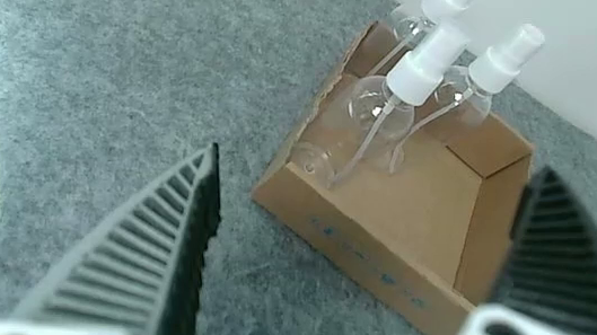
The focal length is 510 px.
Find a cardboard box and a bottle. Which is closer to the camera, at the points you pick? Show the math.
Cardboard box: at (420, 234), depth ≈ 37.7 cm
Bottle: at (362, 125), depth ≈ 29.8 cm
Comparison: 29.8 < 37.7
Closer to the camera: bottle
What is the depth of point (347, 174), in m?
0.37
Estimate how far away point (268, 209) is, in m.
0.33
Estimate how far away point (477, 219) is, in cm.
40.0
